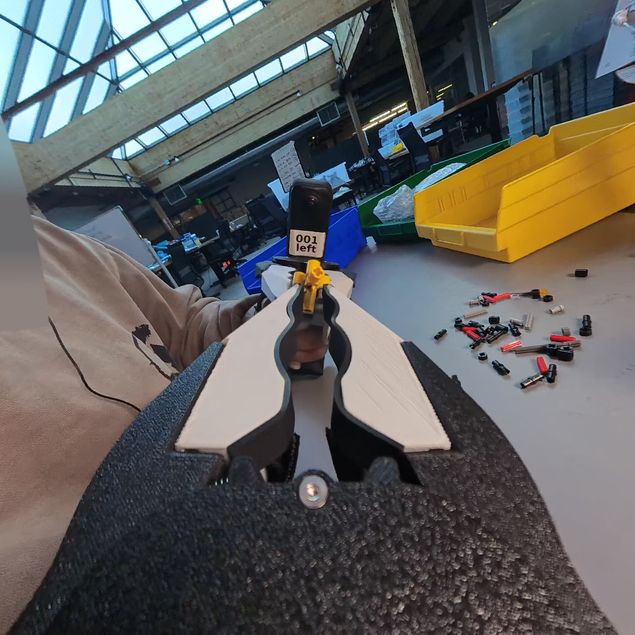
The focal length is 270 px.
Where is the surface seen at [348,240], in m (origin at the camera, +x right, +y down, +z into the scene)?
(0.072, -0.184, 0.648)

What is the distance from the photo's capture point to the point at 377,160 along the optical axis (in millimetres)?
4375

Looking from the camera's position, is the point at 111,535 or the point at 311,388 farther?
the point at 311,388

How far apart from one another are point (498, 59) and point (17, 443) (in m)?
6.983

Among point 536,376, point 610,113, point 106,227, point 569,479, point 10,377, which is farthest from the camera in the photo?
point 106,227

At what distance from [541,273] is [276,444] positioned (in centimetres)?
37.2

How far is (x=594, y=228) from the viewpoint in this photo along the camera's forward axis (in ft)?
1.143

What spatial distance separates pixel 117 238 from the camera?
2.753 metres

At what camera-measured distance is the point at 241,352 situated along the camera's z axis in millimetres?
90

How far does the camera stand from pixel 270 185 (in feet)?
9.443

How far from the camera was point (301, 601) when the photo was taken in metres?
0.040

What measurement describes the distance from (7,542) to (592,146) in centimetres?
58.5

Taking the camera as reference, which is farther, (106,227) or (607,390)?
(106,227)

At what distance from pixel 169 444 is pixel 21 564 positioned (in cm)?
17.4

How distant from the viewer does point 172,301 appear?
1.316 feet

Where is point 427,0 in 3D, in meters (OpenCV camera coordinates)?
(1.985, -5.761, 4.909)

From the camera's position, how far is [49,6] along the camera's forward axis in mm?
3730

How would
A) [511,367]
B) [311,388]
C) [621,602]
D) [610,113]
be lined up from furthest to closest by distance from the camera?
[610,113], [311,388], [511,367], [621,602]

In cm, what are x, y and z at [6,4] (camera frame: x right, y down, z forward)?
(-400.0, -403.2, 345.5)

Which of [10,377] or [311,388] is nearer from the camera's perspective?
[10,377]

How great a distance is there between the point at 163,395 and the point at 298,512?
0.049 m

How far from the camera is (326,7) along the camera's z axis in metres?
4.102

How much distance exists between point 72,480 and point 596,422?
13.13 inches
